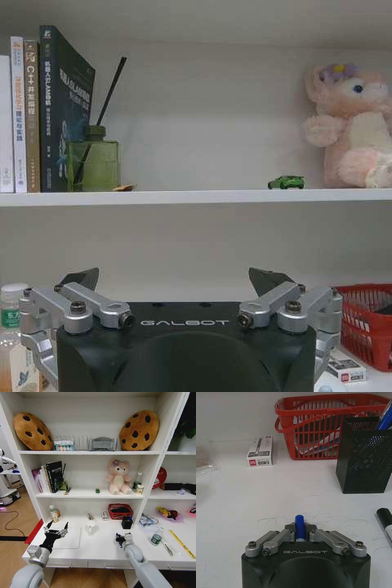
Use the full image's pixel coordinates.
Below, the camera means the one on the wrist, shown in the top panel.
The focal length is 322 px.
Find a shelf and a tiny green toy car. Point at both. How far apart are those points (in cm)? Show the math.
Shelf: pixel (173, 197), depth ≈ 46.5 cm
Tiny green toy car: pixel (286, 182), depth ≈ 55.8 cm
Offset in the image plane ≈ 20.3 cm
Depth offset = 55.8 - 46.5 = 9.3 cm
Straight-line distance = √(offset in the image plane² + depth offset²) = √(20.3² + 9.3²) = 22.3 cm
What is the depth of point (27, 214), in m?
0.677
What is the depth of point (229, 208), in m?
0.723
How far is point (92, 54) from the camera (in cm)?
67.7
